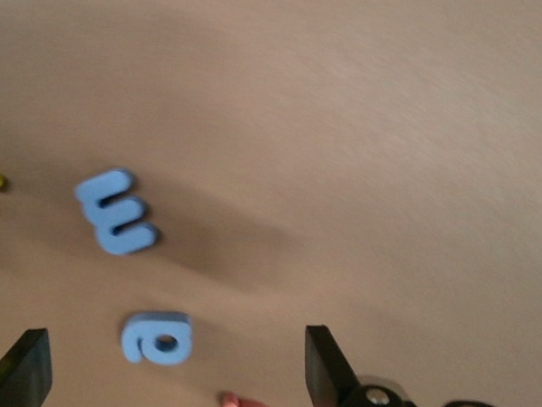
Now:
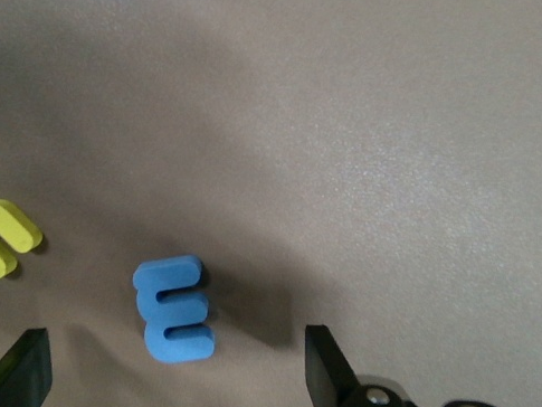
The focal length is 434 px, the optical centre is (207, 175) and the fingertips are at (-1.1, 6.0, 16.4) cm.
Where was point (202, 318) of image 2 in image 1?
[140, 215]
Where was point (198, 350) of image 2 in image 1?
[141, 240]
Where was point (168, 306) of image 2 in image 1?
[109, 210]
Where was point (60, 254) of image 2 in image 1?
[21, 190]
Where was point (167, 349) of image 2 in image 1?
[116, 244]
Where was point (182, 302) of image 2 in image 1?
[120, 205]
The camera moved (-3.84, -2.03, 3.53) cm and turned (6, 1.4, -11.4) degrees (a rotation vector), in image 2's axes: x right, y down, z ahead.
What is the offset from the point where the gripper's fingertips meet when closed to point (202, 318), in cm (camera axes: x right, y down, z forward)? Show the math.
In image 1: (140, 215)
Lens distortion: small
With the camera's turn undone = (140, 215) rotated by (-6, -1.4, 11.4) degrees = (117, 246)
Shift in x = 117 - 202 = -85 px
Pixels from centre = 117 - 207 = -90 px
Depth = (focal length * move right - pixels from centre * move ahead) / shift = (434 * (-3.84) - (-90) * 3.53) / (-85) = (-1666.56 - (-317.7)) / (-85) = -1348.86 / (-85) = 15.9 cm
Right of the camera = (x - centre x) * depth / focal length = (202 - 207) * 15.9 / 434 = -0.2 cm
Down from the camera = (y - centre y) * depth / focal length = (318 - 175) * 15.9 / 434 = 5.2 cm
From the fingertips = (right, down, depth) - fingertips = (-0.2, 5.2, 15.9) - (-1.1, 6.0, 16.4) = (0.9, -0.8, -0.5) cm
Would closing now pinch that exact spot? yes
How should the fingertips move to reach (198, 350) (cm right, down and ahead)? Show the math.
In image 1: (141, 240)
Lens distortion: small
With the camera's turn undone = (141, 240) rotated by (-6, -1.4, 11.4) degrees = (112, 272)
Shift in x = 112 - 198 = -86 px
Pixels from centre = 112 - 207 = -95 px
Depth = (focal length * move right - pixels from centre * move ahead) / shift = (434 * (-3.84) - (-95) * 3.53) / (-86) = (-1666.56 - (-335.35)) / (-86) = -1331.21 / (-86) = 15.5 cm
Right of the camera = (x - centre x) * depth / focal length = (198 - 207) * 15.5 / 434 = -0.3 cm
Down from the camera = (y - centre y) * depth / focal length = (350 - 175) * 15.5 / 434 = 6.2 cm
From the fingertips = (right, down, depth) - fingertips = (-0.3, 6.2, 15.5) - (-1.1, 6.0, 16.4) = (0.8, 0.2, -0.9) cm
Would closing now pinch that exact spot? yes
